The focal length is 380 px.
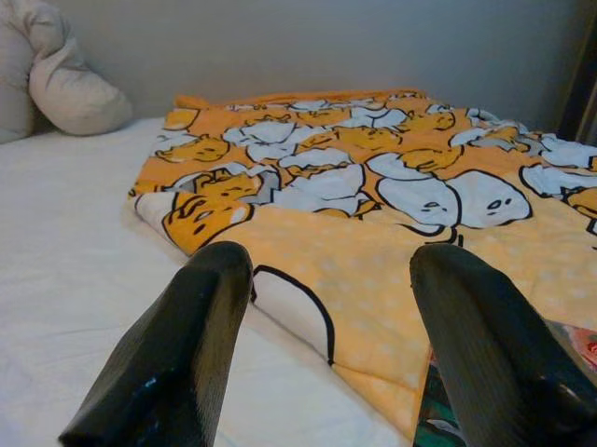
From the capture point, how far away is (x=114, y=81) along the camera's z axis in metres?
1.00

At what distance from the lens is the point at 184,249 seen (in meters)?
0.43

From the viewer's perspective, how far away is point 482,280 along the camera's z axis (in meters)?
0.08

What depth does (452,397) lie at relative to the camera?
0.271 feet

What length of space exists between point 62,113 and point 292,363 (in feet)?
2.82

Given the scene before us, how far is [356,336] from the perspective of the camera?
292 millimetres

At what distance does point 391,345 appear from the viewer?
28.8 cm

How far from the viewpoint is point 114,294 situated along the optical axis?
0.39 meters

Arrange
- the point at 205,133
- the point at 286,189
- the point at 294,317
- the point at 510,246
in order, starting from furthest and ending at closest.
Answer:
1. the point at 205,133
2. the point at 286,189
3. the point at 510,246
4. the point at 294,317

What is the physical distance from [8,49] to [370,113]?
82.0 cm

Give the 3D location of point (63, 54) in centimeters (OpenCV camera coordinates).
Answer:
(-55.7, -39.7, 86.4)

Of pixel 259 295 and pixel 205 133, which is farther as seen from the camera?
pixel 205 133

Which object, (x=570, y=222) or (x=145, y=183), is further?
(x=145, y=183)

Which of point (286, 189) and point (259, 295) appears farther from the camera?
point (286, 189)

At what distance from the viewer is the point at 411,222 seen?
47.8cm

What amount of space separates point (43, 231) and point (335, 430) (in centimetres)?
48.3

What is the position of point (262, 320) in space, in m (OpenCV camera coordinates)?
(-0.038, 0.087, 0.344)

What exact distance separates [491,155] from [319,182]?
0.28 meters

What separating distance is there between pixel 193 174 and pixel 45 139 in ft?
1.73

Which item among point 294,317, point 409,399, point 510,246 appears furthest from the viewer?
point 510,246

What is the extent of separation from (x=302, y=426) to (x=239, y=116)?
783 millimetres

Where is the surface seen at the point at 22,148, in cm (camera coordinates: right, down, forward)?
(-63.5, -17.5, 84.3)

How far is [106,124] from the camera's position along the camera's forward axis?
89.7 cm
